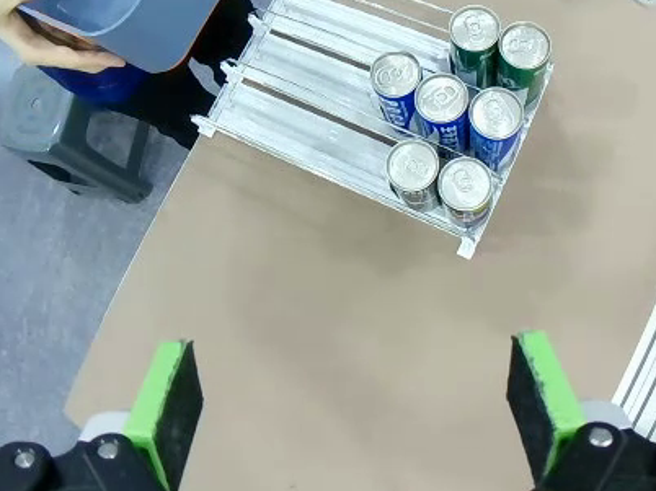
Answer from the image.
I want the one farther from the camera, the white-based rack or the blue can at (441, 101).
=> white-based rack
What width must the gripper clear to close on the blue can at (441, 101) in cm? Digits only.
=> 4.6
